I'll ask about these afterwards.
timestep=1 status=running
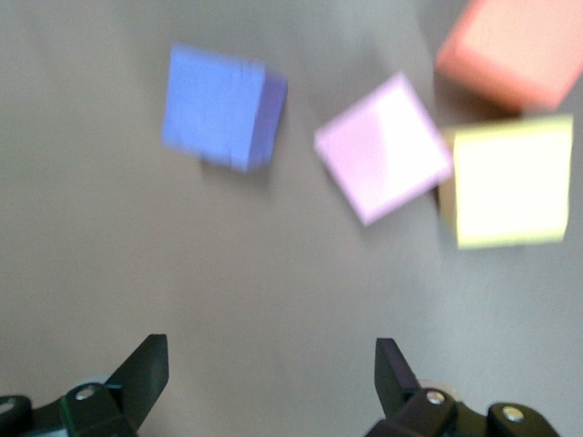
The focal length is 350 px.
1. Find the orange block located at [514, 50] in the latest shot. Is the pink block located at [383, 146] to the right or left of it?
Left.
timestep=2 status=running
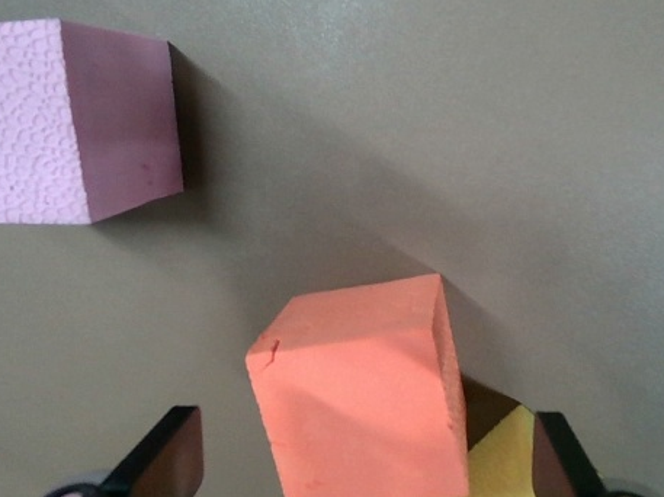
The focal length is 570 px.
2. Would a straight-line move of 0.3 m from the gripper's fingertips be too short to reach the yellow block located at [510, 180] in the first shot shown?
No.
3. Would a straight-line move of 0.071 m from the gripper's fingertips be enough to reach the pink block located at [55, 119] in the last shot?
No.
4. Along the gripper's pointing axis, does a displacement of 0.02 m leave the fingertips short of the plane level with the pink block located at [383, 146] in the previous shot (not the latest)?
Yes.
